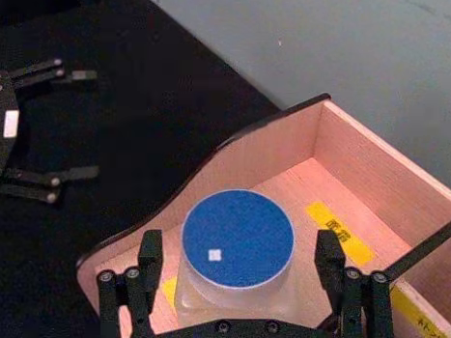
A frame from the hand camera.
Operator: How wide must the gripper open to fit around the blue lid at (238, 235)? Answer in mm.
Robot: 49 millimeters
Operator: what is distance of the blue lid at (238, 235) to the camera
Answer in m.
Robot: 0.171 meters
